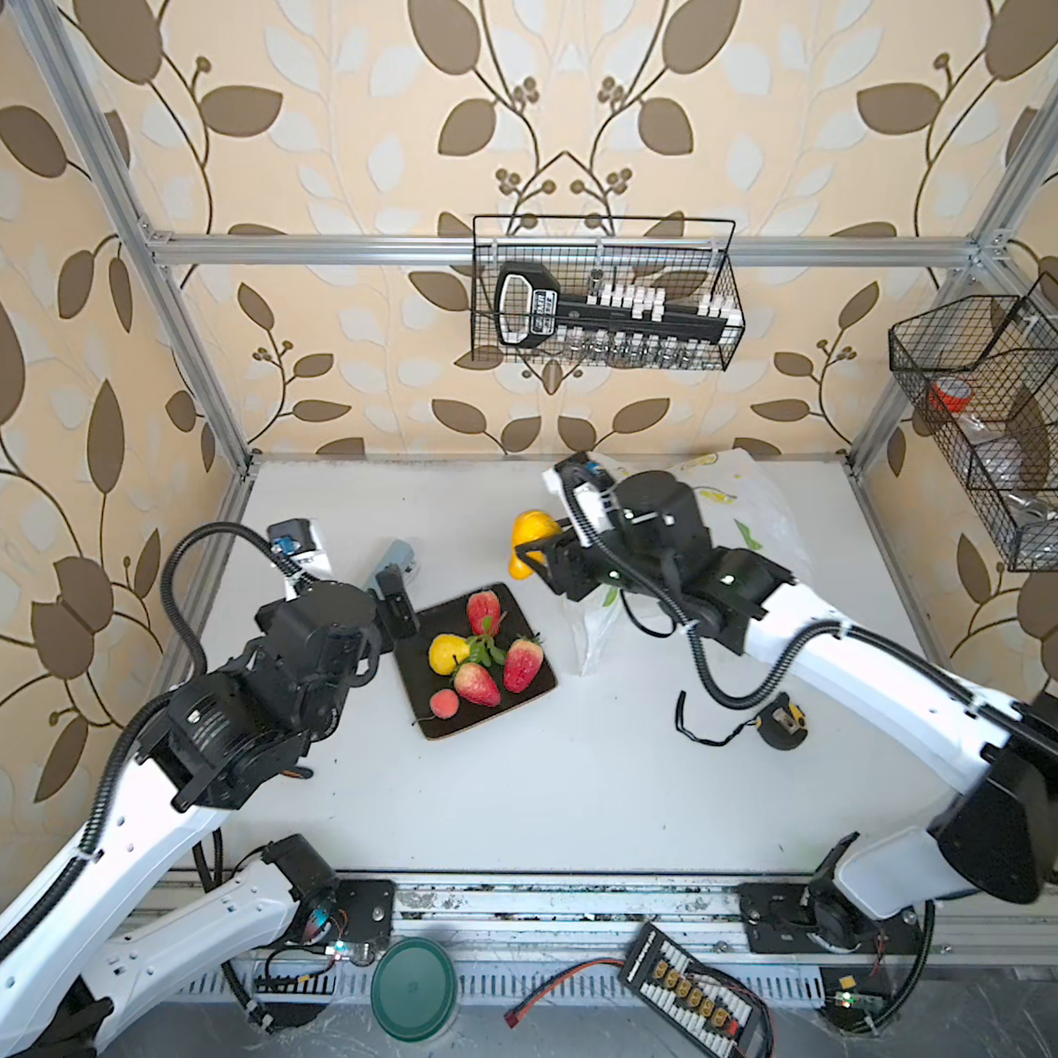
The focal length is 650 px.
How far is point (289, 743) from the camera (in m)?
0.450
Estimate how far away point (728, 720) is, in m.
0.904
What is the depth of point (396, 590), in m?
0.603
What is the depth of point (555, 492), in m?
0.671
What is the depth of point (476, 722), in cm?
89.2
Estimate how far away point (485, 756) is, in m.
0.899
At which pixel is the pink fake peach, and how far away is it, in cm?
(445, 703), 88.6 cm
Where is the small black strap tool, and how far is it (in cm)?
(781, 725), 86.9 cm
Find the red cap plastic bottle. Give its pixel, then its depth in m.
(994, 452), 0.716 m
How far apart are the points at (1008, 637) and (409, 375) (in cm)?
98.3
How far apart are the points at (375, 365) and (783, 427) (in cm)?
75.3
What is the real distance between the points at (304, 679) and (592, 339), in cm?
62.0
